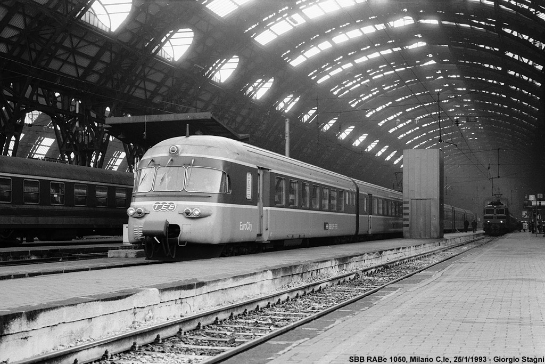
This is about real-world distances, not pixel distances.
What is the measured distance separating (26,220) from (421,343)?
1833cm

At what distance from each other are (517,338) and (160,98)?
3616cm

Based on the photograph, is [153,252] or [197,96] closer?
[153,252]

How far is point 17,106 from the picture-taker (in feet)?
97.1

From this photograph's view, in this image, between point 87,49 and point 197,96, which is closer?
point 87,49

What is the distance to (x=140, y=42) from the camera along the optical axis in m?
35.6

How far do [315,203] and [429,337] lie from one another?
14887 mm

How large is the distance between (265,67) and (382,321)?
39502mm

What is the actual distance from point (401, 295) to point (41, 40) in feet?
84.3

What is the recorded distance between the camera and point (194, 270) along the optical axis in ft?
38.2

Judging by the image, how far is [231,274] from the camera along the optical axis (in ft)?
35.1

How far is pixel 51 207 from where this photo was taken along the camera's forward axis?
906 inches

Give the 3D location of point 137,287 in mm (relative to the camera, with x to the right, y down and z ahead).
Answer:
(-1914, 1489, 8617)

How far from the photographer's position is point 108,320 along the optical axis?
726 cm

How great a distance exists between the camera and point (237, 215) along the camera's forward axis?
15742 mm

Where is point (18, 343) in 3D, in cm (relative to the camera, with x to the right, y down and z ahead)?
(-245, 156, 590)

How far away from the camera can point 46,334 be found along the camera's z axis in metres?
6.27

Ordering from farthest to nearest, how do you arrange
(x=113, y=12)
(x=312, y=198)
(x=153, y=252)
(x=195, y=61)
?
(x=195, y=61) → (x=113, y=12) → (x=312, y=198) → (x=153, y=252)

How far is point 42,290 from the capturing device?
335 inches

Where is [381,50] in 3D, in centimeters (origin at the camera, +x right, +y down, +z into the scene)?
(923, -1110, 5169)

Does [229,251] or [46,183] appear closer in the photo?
[229,251]

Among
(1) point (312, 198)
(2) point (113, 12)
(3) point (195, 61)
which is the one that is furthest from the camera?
(3) point (195, 61)

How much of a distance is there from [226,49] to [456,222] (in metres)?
36.0
